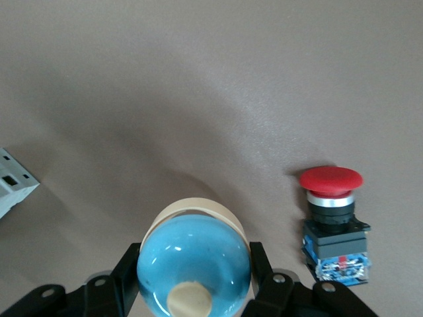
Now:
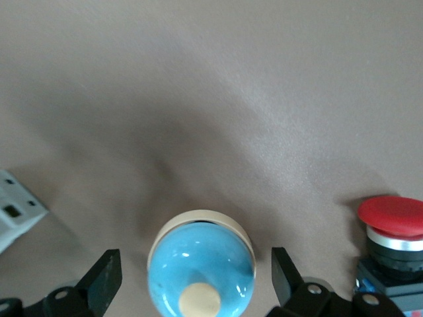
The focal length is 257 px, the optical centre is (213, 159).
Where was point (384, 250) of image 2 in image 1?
[318, 208]
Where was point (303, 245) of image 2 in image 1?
[258, 210]
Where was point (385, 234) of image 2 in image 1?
[319, 195]
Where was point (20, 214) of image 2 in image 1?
[16, 183]
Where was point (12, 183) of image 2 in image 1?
[9, 159]
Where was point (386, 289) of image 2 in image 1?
[319, 239]
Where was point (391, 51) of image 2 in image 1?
[326, 46]
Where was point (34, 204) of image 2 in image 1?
[28, 177]
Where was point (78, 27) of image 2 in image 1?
[63, 25]
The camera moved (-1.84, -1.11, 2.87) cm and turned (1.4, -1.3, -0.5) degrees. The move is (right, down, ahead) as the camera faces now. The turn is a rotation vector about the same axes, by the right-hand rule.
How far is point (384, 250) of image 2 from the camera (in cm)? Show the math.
Match in image 1: (318, 208)
Lens distortion: small
With the camera's turn undone = (318, 208) rotated by (-1.4, 1.3, 0.5) degrees = (325, 216)
Parallax in x = 325 - 384 = -59 px
Pixels from centre = 325 - 213 = 112 px
Depth = (focal length * move right - pixels from centre * move ahead) / parallax = (257 * (-1.84) - 112 * 2.87) / (-59) = (-472.88 - 321.44) / (-59) = -794.32 / (-59) = 13.5 cm
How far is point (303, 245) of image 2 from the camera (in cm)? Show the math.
Match in image 1: (258, 210)
Lens distortion: small
With the camera's turn undone = (258, 210) rotated by (-1.4, 1.3, 0.5) degrees = (264, 217)
Parallax in x = 264 - 303 = -39 px
Pixels from centre = 264 - 213 = 51 px
Depth = (focal length * move right - pixels from centre * move ahead) / parallax = (257 * (-1.84) - 51 * 2.87) / (-39) = (-472.88 - 146.37) / (-39) = -619.25 / (-39) = 15.9 cm
